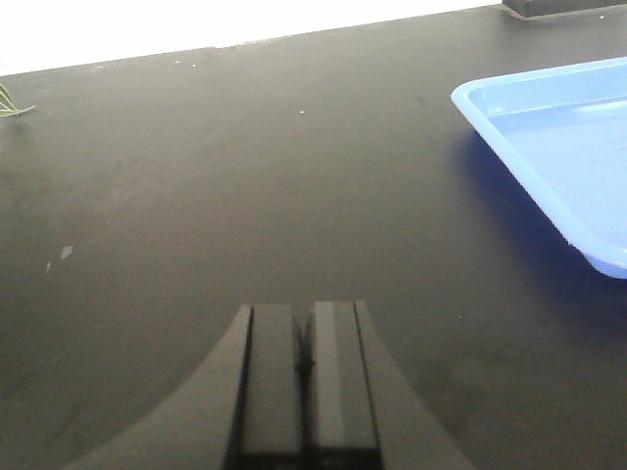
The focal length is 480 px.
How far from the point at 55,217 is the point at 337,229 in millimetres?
245

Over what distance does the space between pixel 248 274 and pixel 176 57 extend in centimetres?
52.2

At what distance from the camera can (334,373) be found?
3.37 inches

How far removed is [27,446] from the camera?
0.793 ft

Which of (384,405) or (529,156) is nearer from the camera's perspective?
(384,405)

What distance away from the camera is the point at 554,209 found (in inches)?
11.53

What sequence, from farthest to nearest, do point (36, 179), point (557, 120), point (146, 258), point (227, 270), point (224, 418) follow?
point (36, 179) → point (557, 120) → point (146, 258) → point (227, 270) → point (224, 418)

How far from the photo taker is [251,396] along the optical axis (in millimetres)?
82

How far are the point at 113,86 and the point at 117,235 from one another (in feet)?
1.197

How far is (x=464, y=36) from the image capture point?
0.654 metres

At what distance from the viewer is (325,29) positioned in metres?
0.762

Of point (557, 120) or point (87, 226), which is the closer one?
point (87, 226)

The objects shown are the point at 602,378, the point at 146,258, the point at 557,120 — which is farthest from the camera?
the point at 557,120

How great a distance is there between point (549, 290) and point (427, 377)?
3.67 inches

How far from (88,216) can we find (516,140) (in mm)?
367

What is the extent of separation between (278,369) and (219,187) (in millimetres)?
343

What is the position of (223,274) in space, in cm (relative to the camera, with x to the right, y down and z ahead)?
(-5.4, 4.1, 32.8)

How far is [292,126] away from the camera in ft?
1.642

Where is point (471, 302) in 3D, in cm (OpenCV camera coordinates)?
(9.7, 5.1, 28.0)

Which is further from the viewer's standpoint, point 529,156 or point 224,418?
point 529,156

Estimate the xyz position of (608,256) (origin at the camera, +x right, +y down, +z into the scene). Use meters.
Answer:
(0.163, 0.023, 0.260)

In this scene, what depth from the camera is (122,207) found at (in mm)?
415

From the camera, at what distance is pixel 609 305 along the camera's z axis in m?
0.265
